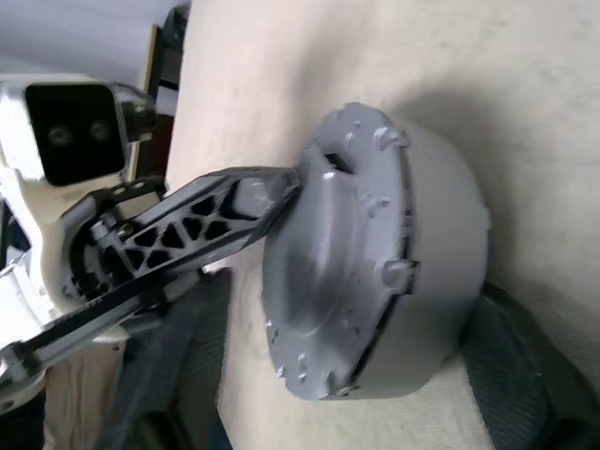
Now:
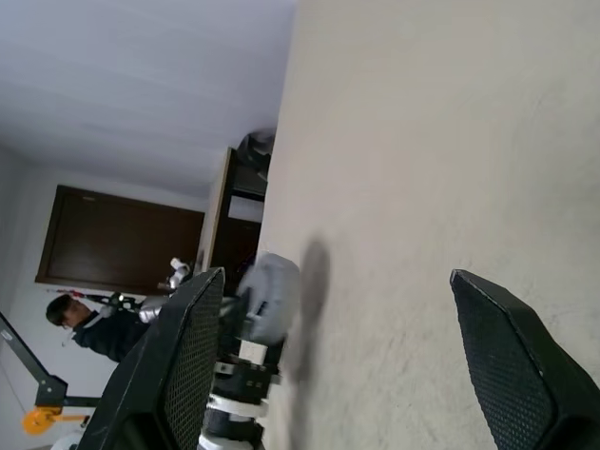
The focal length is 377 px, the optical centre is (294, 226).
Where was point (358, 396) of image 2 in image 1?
hidden
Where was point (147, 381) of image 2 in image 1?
on the gripper
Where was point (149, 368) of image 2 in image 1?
on the gripper
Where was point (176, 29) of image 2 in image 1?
out of view
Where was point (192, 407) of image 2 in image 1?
on the gripper
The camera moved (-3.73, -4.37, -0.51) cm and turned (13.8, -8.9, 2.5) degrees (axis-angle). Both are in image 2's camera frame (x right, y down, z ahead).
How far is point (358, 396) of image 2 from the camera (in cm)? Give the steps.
Same point in image 1: hidden, so can't triangulate
Depth ≈ 24.6 cm
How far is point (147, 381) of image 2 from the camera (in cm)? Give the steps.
Same point in image 1: it moves with the camera, so can't triangulate
Depth ≈ 6.2 cm
